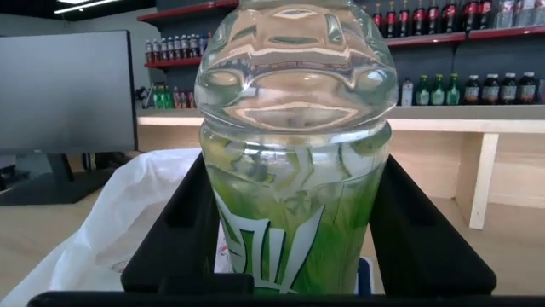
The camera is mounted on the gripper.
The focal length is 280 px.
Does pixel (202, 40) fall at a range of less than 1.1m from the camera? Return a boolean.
false
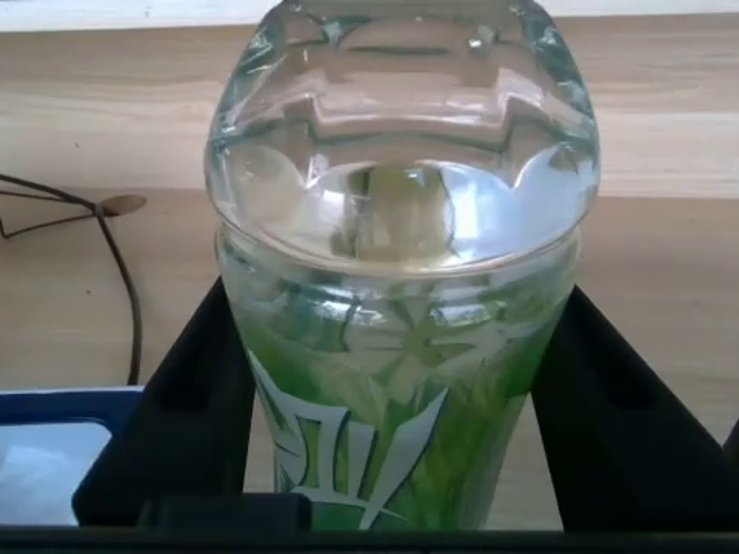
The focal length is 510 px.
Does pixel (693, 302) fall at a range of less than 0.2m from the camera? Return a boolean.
false
